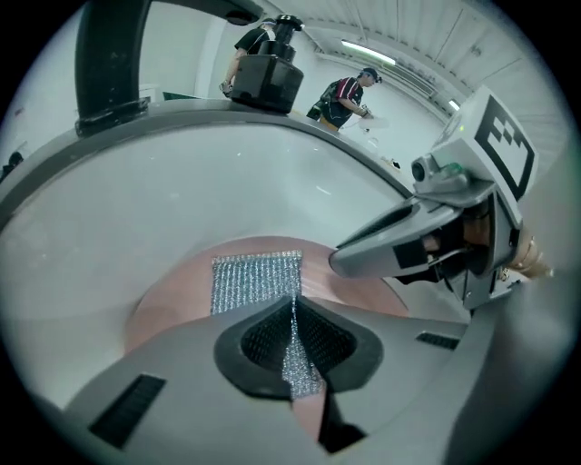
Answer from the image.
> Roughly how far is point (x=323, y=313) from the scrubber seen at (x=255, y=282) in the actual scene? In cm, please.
My estimate is 7.0 centimeters.
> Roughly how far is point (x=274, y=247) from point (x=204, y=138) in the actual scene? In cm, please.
My estimate is 11.4 centimeters.
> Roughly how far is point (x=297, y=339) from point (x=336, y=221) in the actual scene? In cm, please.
My estimate is 15.1 centimeters.
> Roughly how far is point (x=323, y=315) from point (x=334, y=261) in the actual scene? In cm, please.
My estimate is 4.6 centimeters.
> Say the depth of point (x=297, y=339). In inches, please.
About 4.1 inches from the camera.
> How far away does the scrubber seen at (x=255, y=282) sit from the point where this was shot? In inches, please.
4.9 inches or so.
